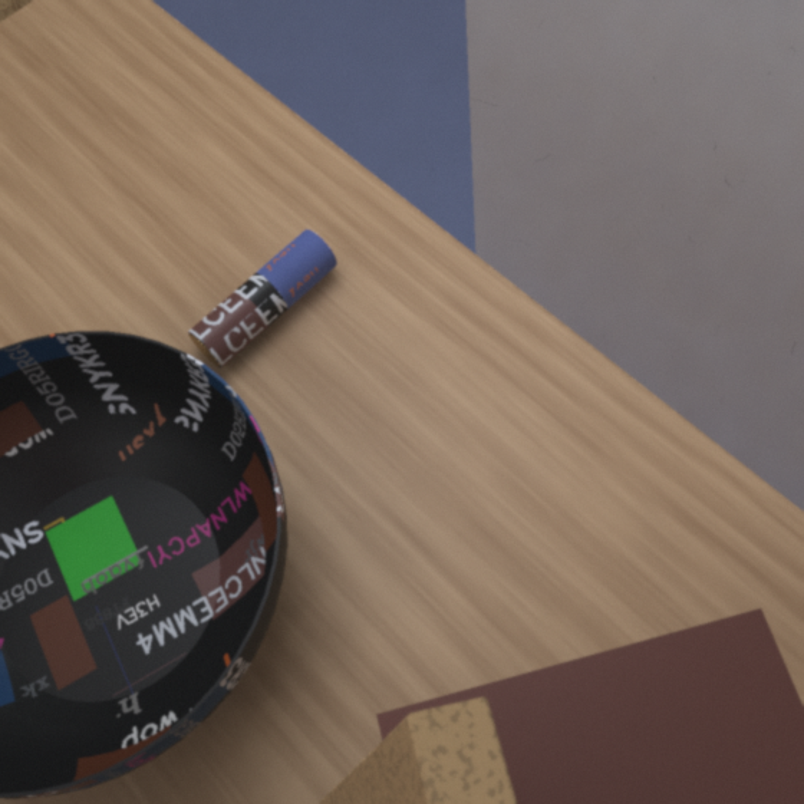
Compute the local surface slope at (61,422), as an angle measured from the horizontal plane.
48°
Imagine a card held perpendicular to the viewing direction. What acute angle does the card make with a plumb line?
63°
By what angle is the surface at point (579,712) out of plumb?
90°
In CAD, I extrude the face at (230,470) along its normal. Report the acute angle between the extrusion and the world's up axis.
43°
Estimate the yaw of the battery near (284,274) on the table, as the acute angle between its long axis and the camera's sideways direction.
46°
